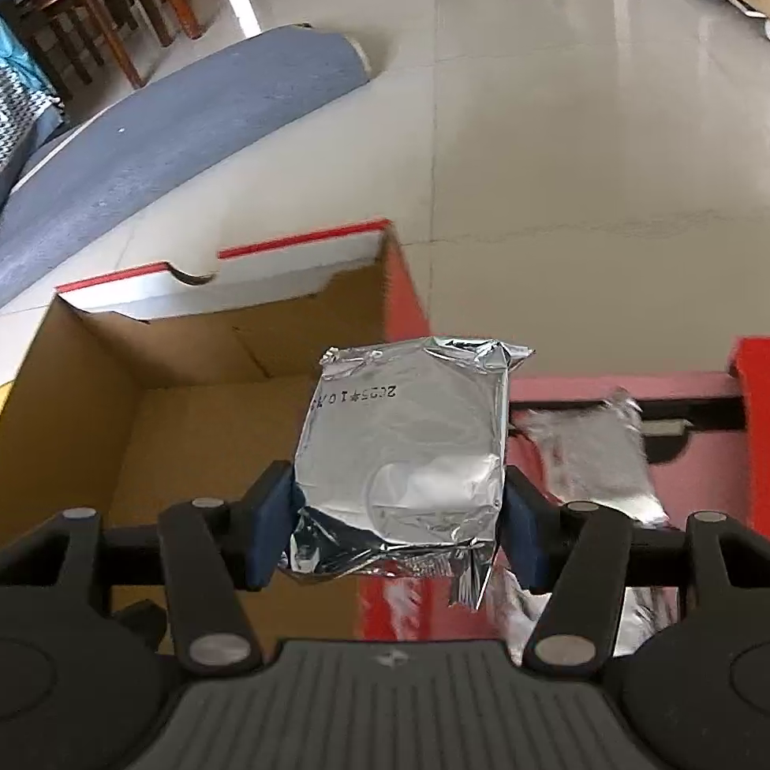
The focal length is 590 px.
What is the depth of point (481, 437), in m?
0.133
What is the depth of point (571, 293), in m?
0.721
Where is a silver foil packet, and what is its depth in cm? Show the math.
Position in the image: (405, 432)
Opposite edges: (299, 440), (503, 477)
Size in pixels = √((503 - 299)² + (477 - 440)²) = 207 px
Actual size ≈ 4.9 cm
Depth = focal length · actual size / size in pixels = 590 · 4.9 / 207 = 14.0 cm
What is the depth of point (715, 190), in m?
0.763
